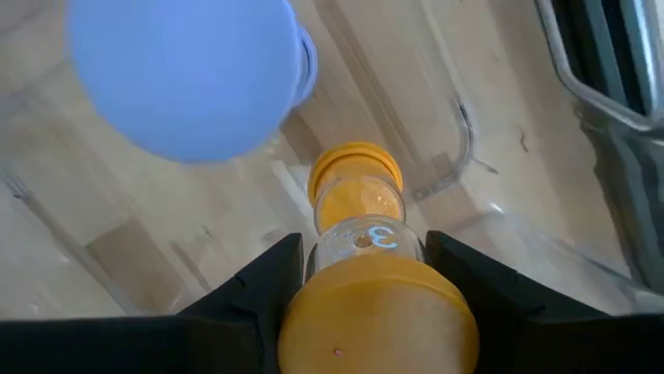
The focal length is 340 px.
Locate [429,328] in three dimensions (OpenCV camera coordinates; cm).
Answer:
(1.6, 2.6, 6.0)

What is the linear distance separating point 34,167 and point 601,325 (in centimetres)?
23.4

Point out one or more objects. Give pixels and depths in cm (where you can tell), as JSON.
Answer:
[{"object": "orange-capped hourglass", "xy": [358, 222]}, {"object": "top cap", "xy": [374, 313], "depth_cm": 6.0}, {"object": "lavender-capped hourglass", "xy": [188, 77], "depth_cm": 6.1}]

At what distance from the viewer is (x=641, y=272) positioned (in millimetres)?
193

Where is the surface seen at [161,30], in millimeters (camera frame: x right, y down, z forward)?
(-31, -28, 59)

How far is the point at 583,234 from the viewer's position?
189mm

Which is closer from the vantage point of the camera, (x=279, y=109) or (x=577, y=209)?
(x=279, y=109)

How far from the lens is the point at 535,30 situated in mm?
154

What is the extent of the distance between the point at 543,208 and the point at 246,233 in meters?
0.17

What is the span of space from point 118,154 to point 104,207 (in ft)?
0.11

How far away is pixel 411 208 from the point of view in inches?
7.22

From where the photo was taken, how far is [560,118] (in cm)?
16.7

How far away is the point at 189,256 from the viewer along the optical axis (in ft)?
0.63

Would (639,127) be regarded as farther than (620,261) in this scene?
No

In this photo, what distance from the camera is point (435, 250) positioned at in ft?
0.31

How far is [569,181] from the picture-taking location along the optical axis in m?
0.18

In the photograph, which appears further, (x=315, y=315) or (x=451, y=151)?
(x=451, y=151)
